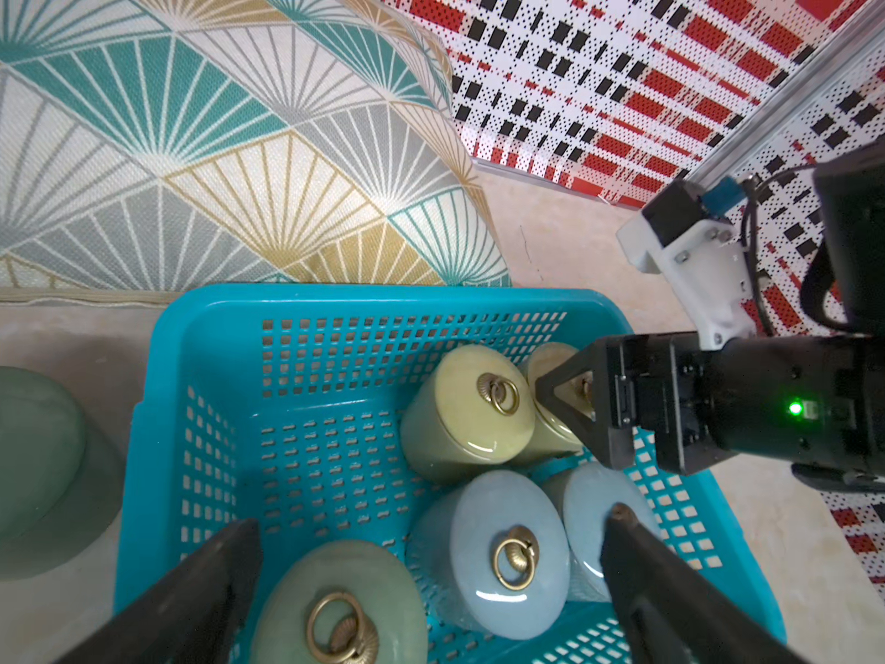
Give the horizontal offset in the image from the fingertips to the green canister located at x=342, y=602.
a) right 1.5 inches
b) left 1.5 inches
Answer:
b
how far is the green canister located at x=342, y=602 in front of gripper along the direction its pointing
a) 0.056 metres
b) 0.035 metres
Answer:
b
